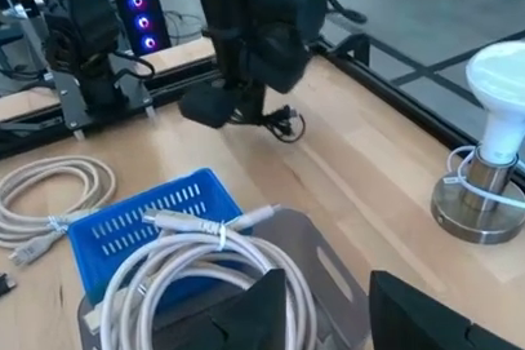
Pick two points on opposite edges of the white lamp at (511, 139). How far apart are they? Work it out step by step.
Actual size ≈ 18.7 cm
Endpoints: (511, 41), (511, 238)
Size in pixels = 238 - 41 = 197 px
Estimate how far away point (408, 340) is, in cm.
8.0
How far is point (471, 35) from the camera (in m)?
2.590
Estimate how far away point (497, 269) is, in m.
0.410
